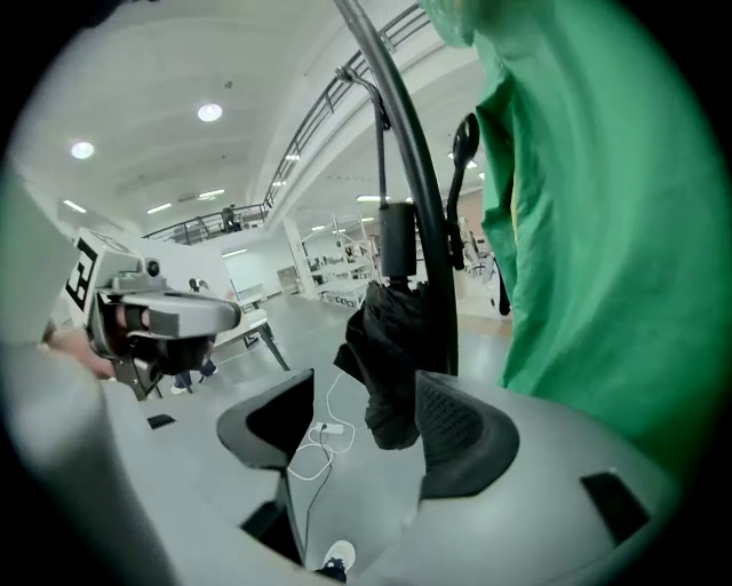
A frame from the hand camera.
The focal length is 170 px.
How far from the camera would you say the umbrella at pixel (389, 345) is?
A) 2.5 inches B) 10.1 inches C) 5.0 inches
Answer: C)
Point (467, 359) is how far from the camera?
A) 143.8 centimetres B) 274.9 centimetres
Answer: A)
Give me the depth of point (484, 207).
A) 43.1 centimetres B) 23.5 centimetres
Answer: B)
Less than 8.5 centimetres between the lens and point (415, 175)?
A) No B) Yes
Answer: A)
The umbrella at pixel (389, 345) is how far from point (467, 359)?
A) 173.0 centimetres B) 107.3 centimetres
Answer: A)
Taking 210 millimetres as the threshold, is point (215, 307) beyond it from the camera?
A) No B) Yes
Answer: A)
